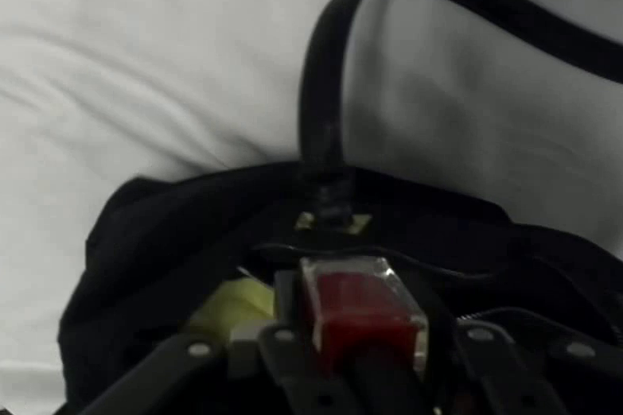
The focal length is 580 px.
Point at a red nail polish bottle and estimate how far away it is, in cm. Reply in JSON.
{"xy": [364, 308], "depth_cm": 14.0}
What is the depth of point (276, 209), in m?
0.23
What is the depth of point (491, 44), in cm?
26.5
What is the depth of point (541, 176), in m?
0.29
